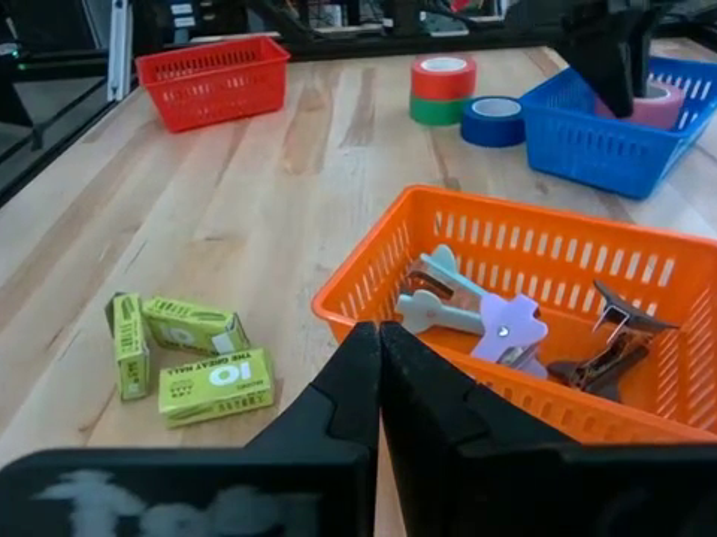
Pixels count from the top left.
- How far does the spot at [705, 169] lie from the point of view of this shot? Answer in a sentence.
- The spot at [705, 169] lies at roughly 37.9 centimetres from the camera.
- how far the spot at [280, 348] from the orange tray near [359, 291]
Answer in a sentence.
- Going straight from the spot at [280, 348] to the orange tray near [359, 291] covers 6.2 centimetres.
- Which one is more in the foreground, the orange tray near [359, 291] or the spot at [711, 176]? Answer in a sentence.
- Between the orange tray near [359, 291] and the spot at [711, 176], the one more in the foreground is the orange tray near [359, 291].
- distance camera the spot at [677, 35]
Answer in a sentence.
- The camera sees the spot at [677, 35] at a depth of 64.1 centimetres.
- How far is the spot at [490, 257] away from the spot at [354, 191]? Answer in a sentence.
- Between the spot at [490, 257] and the spot at [354, 191], the distance is 15.0 centimetres.
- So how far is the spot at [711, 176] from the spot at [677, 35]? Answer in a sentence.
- The estimated distance from the spot at [677, 35] to the spot at [711, 176] is 38.9 centimetres.
